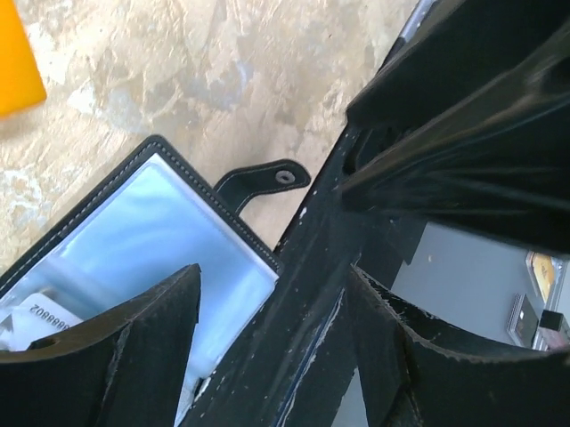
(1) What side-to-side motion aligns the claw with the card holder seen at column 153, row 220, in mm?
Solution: Roughly 52 millimetres left for the card holder seen at column 153, row 220.
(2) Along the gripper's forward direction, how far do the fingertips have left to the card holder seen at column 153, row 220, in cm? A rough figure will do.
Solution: 2 centimetres in the pointing direction.
